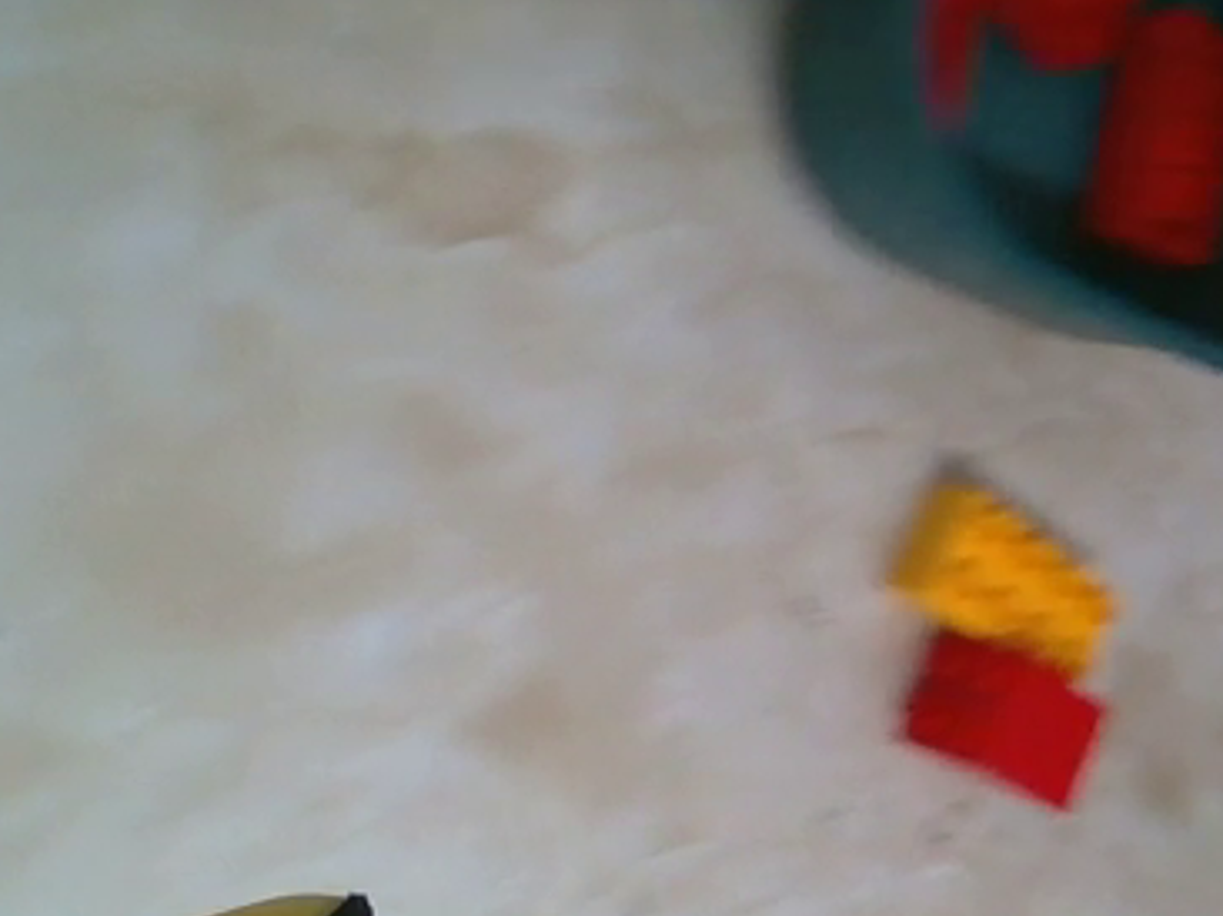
**If a banner gradually covered the image from the bottom up, which of the red lego at (990, 710) or the yellow lego at (977, 569) would be hidden first?**
the red lego

**With y growing downward, would a filter keeping objects whose y is greater than the y of the yellow lego at (977, 569) keep the red lego at (990, 710)?**
yes

**If the photo were rotated 360 degrees, which side would the red lego at (990, 710) end up on, left or right?**
right

